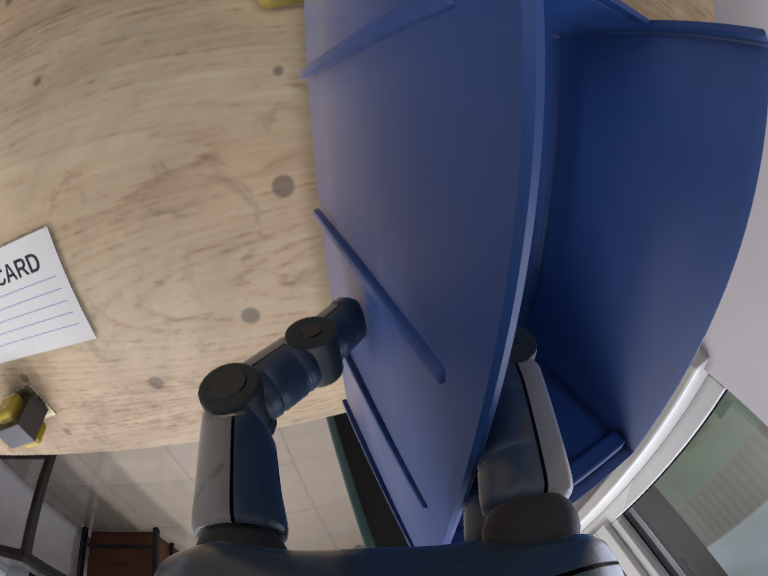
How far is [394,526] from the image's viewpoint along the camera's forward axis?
1.884 feet

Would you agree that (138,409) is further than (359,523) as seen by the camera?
No

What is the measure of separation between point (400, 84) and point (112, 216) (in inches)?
6.76

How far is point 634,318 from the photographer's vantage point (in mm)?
155

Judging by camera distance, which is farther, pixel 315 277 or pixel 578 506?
pixel 578 506

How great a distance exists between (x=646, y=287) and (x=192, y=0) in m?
0.27

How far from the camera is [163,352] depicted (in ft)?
0.61

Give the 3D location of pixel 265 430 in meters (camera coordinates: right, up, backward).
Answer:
(-0.027, -0.032, -0.070)

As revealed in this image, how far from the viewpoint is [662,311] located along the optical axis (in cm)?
13.7

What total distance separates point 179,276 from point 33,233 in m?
0.10

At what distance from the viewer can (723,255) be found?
0.328 feet

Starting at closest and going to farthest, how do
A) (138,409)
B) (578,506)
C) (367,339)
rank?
(367,339)
(138,409)
(578,506)

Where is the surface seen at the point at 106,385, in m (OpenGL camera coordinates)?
(-0.193, -0.068, -0.182)

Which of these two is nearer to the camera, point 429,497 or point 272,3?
point 429,497

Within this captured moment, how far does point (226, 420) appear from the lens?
67 millimetres

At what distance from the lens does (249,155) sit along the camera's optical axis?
15.4cm

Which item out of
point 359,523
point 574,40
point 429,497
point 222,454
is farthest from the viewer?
point 359,523

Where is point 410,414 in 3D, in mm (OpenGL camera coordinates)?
(7, -32, -84)

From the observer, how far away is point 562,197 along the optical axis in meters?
0.19

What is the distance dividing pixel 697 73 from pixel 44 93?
1.007ft

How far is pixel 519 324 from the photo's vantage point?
242mm

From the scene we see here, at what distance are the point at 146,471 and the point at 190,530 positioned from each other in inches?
31.72

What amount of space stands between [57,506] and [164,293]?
2885mm
